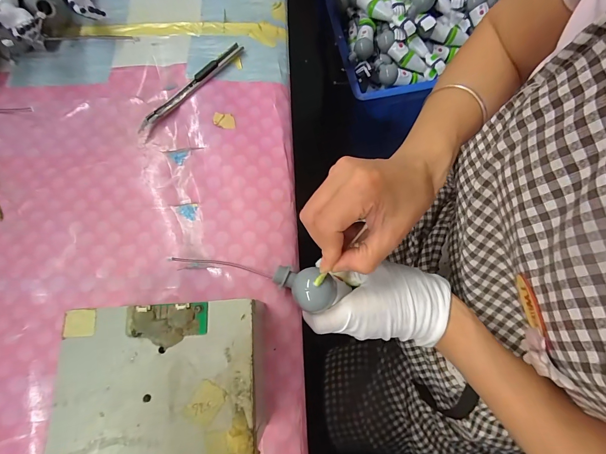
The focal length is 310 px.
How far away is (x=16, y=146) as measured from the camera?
30.0 cm

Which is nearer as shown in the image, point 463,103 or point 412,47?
point 463,103

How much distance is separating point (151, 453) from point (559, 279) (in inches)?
9.77

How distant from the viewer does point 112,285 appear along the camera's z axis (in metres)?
0.263

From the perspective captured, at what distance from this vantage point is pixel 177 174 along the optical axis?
0.948ft

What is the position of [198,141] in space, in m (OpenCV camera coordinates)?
(-0.101, -0.082, 0.297)

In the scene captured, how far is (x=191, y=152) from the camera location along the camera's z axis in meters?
0.295

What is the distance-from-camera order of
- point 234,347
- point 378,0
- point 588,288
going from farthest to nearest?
1. point 378,0
2. point 234,347
3. point 588,288

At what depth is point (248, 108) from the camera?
31.5cm

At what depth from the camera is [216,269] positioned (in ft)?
0.864

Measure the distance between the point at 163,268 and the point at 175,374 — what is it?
0.329 ft

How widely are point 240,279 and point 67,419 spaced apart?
5.35 inches

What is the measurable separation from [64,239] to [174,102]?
16.0 centimetres

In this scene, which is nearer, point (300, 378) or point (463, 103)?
point (300, 378)

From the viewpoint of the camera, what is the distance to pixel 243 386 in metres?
0.190

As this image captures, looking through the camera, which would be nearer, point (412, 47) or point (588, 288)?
point (588, 288)

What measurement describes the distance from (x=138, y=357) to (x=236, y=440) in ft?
0.259

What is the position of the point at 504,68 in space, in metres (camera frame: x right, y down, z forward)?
(0.184, -0.145, 0.282)

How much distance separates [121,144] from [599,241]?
36.2 cm

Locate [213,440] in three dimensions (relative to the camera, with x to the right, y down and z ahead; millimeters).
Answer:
(-53, 126, 182)

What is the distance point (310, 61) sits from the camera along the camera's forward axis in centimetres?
94.6

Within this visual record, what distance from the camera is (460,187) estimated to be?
263 millimetres

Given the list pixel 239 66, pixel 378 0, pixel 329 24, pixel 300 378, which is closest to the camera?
pixel 300 378
